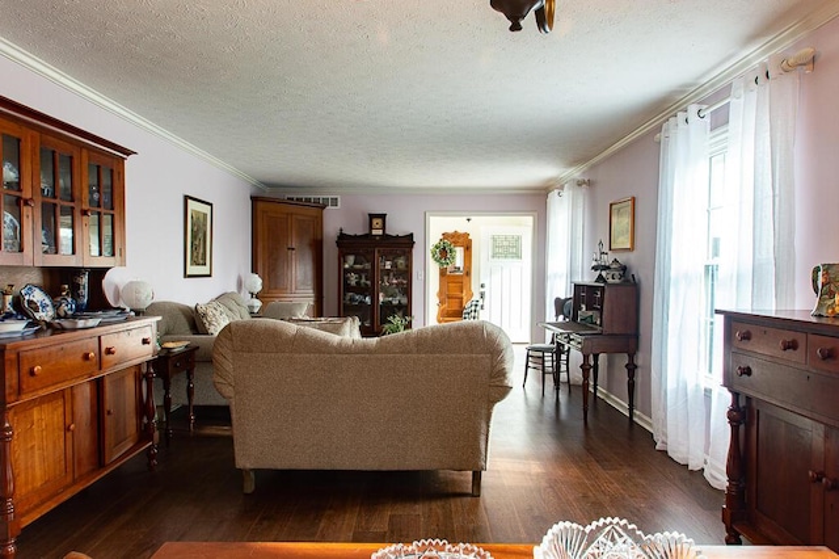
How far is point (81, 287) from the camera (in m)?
2.943
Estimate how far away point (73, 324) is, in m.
2.449
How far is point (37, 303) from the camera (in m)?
2.537
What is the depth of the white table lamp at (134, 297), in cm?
355.9
